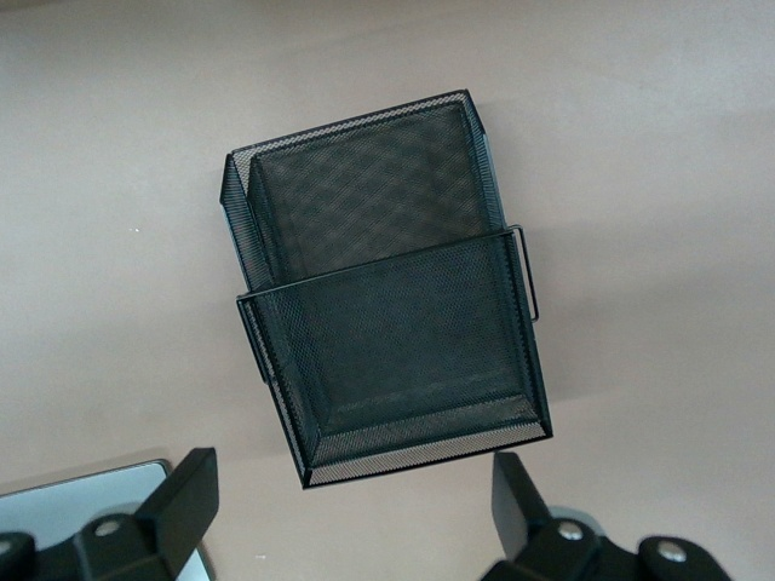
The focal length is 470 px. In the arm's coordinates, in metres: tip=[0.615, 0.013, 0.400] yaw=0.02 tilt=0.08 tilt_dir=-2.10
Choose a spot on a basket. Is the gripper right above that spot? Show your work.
Basket: pixel (385, 309)
Spot straight below the gripper: (392, 279)
Error right in the image ≈ -0.009 m
Error up in the image ≈ -0.036 m
Image right, in the arm's axes = (cos(yaw), sin(yaw)) = (cos(0.02), sin(0.02)) = (1.000, 0.020)
Image up, in the arm's axes = (-sin(yaw), cos(yaw)) = (-0.020, 1.000)
Move = error right * image right + error up * image up = -0.009 * (1.000, 0.020) + (-0.036) * (-0.020, 1.000) = (-0.008, -0.036) m
Goal = tip + move = (0.615, 0.013) + (-0.008, -0.036) = (0.607, -0.023) m
Distance to move = sqrt((-0.008)^2 + (-0.036)^2) = 0.037 m
Lined up (within 0.02 m)? 0.037 >= 0.02, so no
